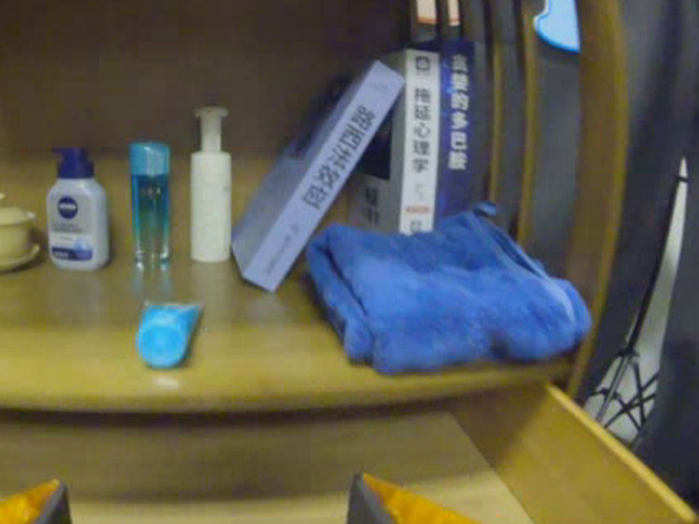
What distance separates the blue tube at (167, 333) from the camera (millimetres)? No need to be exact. 317
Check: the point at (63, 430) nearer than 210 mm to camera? No
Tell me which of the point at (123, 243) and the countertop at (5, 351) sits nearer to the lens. countertop at (5, 351)
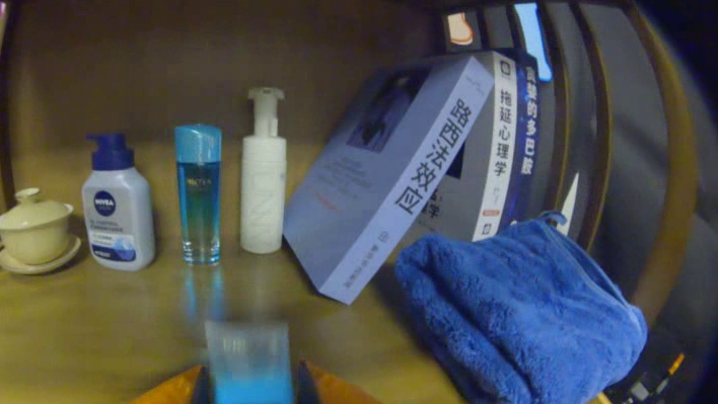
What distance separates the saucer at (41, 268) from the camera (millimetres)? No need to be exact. 178
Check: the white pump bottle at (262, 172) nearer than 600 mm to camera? Yes
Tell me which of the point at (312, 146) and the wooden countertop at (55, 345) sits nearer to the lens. wooden countertop at (55, 345)
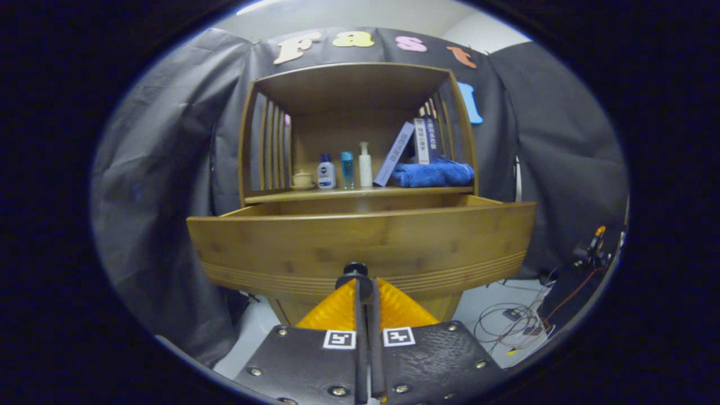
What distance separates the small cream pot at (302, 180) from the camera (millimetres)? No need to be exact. 602
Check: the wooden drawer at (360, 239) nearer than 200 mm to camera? Yes
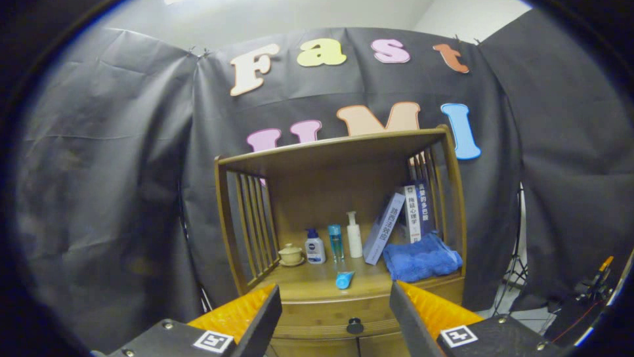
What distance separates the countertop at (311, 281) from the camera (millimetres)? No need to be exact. 522
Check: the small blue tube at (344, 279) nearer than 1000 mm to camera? Yes
